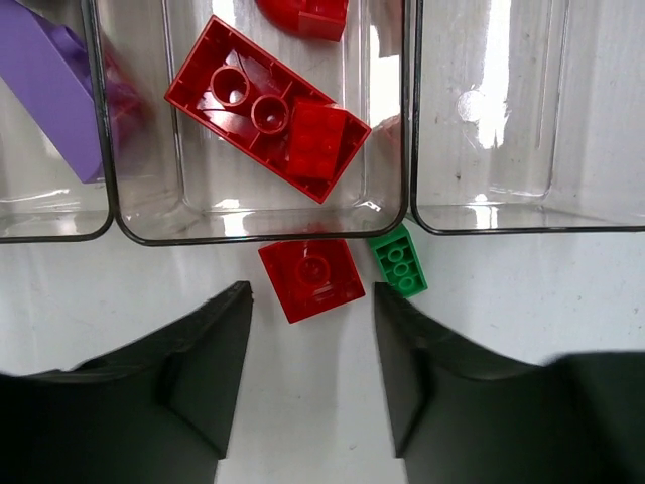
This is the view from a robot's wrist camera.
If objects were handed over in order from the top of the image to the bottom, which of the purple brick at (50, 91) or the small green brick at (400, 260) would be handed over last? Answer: the small green brick
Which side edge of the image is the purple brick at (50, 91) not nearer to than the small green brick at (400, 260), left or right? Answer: right
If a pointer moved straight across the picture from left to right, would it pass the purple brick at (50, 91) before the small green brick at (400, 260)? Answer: yes
